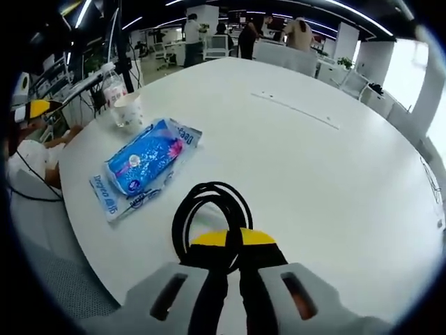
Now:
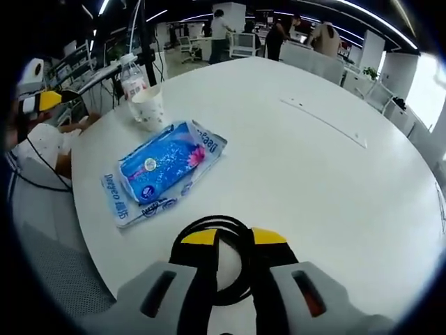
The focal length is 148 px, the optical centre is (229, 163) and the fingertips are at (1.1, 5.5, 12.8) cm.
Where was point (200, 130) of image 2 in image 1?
[177, 126]
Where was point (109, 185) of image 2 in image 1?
[98, 184]
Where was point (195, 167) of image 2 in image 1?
[175, 158]
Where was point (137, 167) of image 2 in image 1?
[123, 163]
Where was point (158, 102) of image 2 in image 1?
[138, 105]
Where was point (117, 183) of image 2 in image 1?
[105, 182]
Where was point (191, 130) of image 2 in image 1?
[169, 126]
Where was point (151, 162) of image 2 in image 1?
[135, 159]
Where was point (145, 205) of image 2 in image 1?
[133, 197]
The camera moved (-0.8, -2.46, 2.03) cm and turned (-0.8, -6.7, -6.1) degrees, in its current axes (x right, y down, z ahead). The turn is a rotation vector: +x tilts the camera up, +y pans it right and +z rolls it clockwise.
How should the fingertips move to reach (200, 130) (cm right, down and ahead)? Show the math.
Same point in image 1: (177, 126)
Lens distortion: small
Corrected for the turn = (177, 126) rotated by (0.8, 6.7, 6.1) degrees = (200, 121)
Disparity in y = 121 - 130 = -9 px, too small to triangulate
Depth ≈ 25.6 cm
Right of the camera ≈ -5.2 cm
Down from the camera ≈ -5.9 cm
Offset = (right, down, depth) - fingertips = (-5.2, -5.9, 25.6) - (1.1, 5.5, 12.8) = (-6.3, -11.4, 12.8) cm
Between the fingers? no
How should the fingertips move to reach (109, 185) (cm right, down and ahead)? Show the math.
Same point in image 1: (98, 184)
Lens distortion: too large to triangulate
Depth ≈ 17.8 cm
Right of the camera ≈ -19.2 cm
Down from the camera ≈ 3.4 cm
Offset = (right, down, depth) - fingertips = (-19.2, 3.4, 17.8) - (1.1, 5.5, 12.8) = (-20.3, -2.1, 5.0) cm
Between the fingers? no
